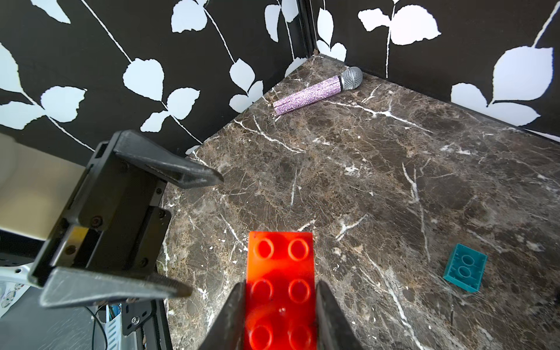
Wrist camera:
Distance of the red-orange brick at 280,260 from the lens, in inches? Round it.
4
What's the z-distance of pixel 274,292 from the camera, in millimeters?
88
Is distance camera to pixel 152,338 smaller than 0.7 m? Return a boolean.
true
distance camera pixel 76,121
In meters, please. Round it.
0.48
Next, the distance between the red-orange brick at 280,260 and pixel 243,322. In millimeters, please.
27
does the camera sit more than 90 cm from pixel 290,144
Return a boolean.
false
